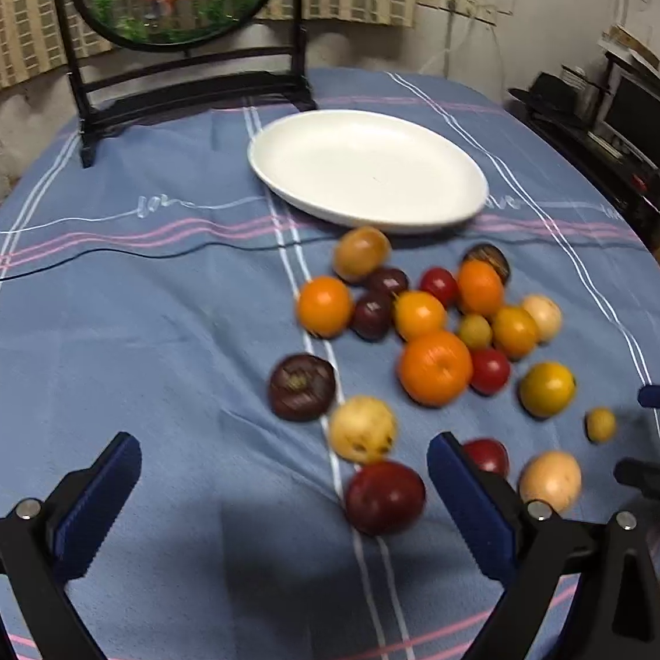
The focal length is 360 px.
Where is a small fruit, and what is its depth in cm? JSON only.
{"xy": [323, 306], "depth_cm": 22.7}
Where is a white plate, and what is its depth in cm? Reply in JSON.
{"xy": [346, 166], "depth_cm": 36.2}
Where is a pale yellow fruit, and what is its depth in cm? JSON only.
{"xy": [546, 313], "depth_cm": 22.0}
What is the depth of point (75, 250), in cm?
29.3
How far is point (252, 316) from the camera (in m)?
0.25
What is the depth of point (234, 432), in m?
0.20
